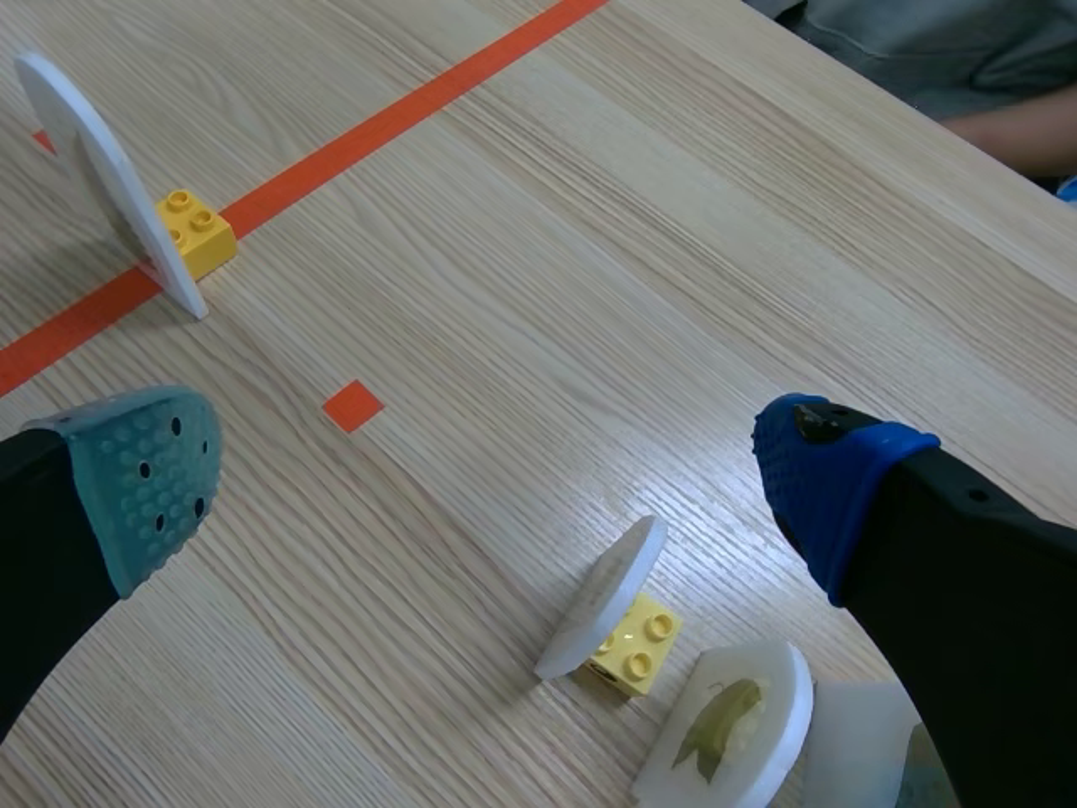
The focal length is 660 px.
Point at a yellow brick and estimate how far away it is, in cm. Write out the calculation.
Pixel: (204, 236)
Opposite edges: (178, 190), (218, 264)
Size in the image = √((218 − 178)² + (264 − 190)²) = 84 px
Physical size ≈ 3.7 cm
Distance from the camera = focal length × physical size / size in the image = 660 × 3.7 / 84 = 29.1 cm
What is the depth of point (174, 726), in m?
0.23
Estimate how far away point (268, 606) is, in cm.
25.1
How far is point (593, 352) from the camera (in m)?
0.32
